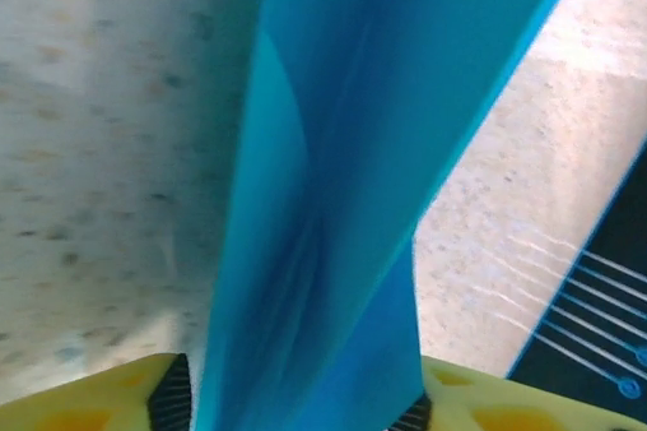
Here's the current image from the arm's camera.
How should I move — left/right, up/down — so the gripper aims at the blue paper sheet @ x=317, y=337?
Answer: Right: 0.5 cm, up: 1.1 cm.
